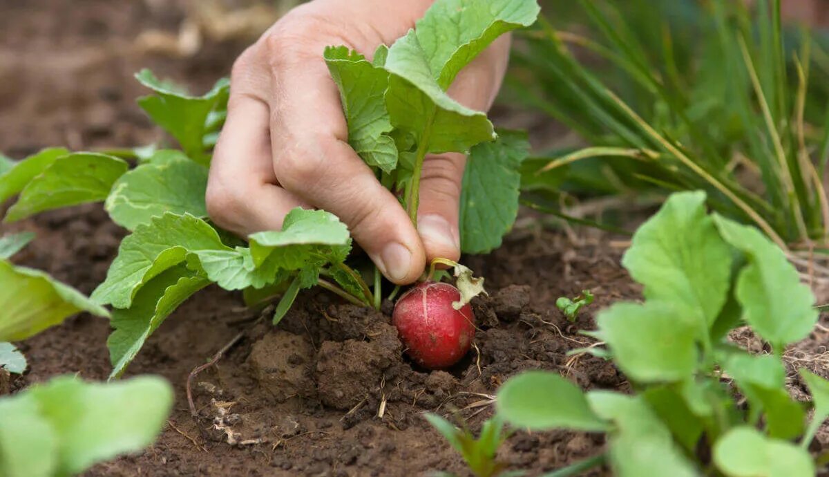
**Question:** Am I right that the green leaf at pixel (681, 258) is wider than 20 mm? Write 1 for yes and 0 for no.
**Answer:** 1

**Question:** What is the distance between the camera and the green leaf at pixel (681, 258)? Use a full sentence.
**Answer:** Looking through the camera, the green leaf at pixel (681, 258) is about 419 mm away.

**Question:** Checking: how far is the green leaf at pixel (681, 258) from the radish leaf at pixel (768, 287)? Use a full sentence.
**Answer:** The green leaf at pixel (681, 258) and the radish leaf at pixel (768, 287) sit about 30 mm from each other.

